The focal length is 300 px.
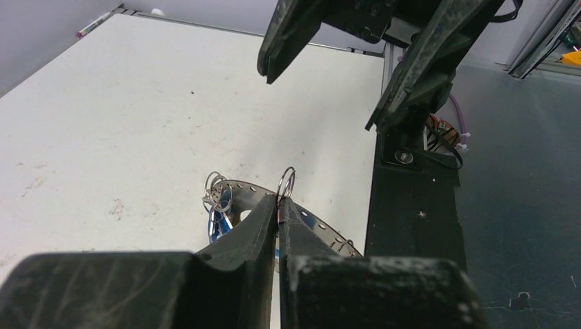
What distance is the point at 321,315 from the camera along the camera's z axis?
29mm

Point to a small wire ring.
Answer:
[286, 182]

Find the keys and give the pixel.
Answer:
[218, 195]

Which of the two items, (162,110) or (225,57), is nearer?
(162,110)

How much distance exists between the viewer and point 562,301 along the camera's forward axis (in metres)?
0.367

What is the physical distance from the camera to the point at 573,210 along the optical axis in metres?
0.451

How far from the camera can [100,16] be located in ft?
2.552

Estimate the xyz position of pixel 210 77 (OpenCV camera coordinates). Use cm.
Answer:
(-16.3, -18.8, 61.6)

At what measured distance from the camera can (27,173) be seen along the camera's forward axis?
0.452m

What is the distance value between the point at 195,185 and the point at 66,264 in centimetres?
43.4

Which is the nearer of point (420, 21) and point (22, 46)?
point (420, 21)

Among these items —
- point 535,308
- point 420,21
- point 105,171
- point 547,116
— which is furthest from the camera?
point 547,116

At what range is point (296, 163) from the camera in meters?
0.485

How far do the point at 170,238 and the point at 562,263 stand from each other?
0.532 metres

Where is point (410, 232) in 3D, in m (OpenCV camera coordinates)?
(0.170, 0.090, 0.415)

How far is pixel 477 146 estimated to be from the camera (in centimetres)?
52.6

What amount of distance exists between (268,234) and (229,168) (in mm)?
375

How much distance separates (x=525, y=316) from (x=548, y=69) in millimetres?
621

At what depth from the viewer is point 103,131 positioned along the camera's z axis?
513 mm
